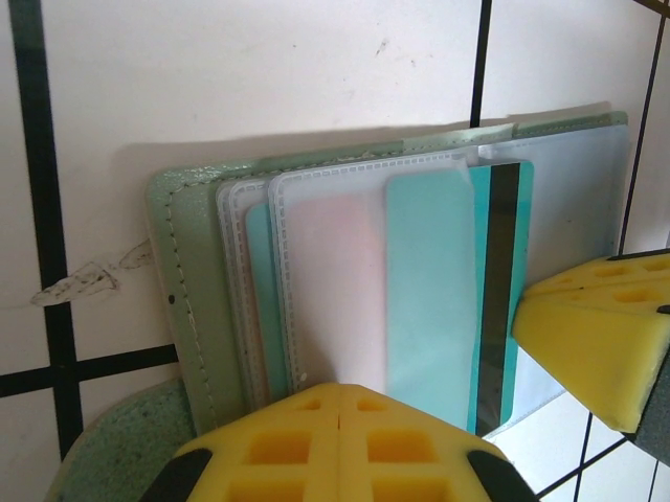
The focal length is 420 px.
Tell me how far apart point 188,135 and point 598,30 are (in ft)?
0.456

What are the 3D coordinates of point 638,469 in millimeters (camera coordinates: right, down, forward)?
(178, 126, 239)

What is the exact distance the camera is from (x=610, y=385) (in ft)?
0.340

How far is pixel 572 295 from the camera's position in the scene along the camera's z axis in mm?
118

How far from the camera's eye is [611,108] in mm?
149

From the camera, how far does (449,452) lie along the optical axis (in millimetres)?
63

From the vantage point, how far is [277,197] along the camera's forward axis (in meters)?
0.079

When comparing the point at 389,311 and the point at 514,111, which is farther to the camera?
the point at 514,111

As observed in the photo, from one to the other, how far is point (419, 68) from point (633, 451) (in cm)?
25.1

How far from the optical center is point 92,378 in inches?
2.94

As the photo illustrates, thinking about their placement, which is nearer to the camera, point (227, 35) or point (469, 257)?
point (227, 35)

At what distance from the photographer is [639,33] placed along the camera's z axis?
149 millimetres

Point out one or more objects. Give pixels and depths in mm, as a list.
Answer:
- teal striped credit card [503, 294]: 123 mm

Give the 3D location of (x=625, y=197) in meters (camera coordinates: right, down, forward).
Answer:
(0.120, -0.023, 0.167)

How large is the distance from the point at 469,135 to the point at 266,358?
7.6 cm

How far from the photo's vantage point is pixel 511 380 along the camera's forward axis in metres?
0.136

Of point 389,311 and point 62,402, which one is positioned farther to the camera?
point 389,311
